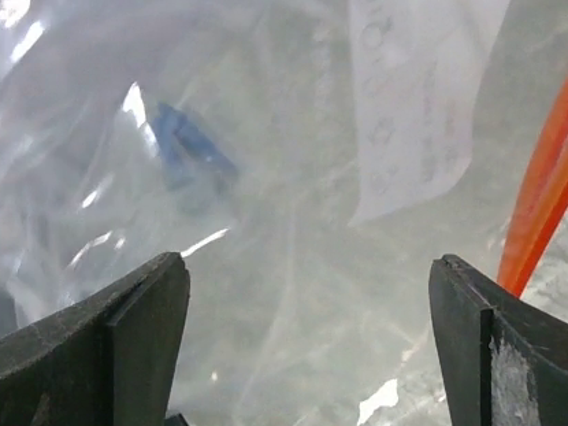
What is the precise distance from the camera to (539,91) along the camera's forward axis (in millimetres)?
403

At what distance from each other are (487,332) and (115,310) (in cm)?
6.4

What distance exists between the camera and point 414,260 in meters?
0.408

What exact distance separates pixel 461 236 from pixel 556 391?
340 millimetres

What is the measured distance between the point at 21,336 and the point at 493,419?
0.075 meters

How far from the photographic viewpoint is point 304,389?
425 mm

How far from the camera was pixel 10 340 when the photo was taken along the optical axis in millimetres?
96

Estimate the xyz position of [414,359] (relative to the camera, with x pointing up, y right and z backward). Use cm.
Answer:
(-9.4, 8.5, -38.2)

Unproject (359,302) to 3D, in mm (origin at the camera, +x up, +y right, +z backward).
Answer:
(-63, 54, -422)

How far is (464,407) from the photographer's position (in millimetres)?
110

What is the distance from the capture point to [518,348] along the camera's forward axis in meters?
0.082

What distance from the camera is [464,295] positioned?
108 mm

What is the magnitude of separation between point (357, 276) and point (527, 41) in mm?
214

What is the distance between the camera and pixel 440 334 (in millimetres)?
134

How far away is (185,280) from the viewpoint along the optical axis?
6.01 inches

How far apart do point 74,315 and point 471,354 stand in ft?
0.227

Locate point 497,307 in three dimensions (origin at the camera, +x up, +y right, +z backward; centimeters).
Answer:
(-1.6, 3.6, -9.8)
